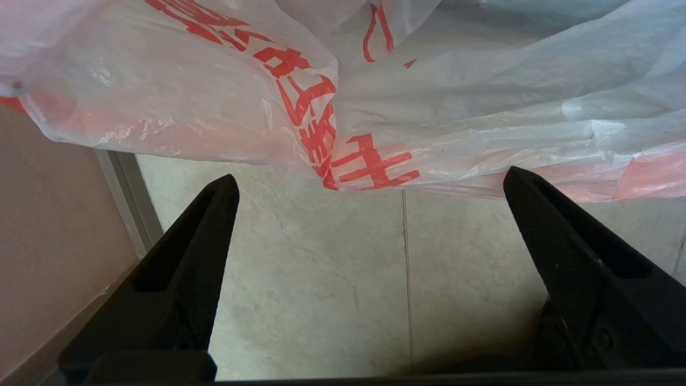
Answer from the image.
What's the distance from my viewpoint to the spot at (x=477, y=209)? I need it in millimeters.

About 370 millimetres

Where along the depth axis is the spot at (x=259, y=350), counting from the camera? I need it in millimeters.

About 455 millimetres

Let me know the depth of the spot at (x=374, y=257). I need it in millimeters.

About 396 millimetres

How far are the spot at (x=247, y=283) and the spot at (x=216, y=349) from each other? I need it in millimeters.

About 118 millimetres

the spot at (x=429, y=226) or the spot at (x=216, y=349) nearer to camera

The spot at (x=429, y=226)

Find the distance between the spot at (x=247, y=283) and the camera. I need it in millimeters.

About 419 millimetres

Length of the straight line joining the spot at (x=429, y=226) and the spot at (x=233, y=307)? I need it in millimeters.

About 258 millimetres

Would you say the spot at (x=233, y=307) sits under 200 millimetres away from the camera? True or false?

False

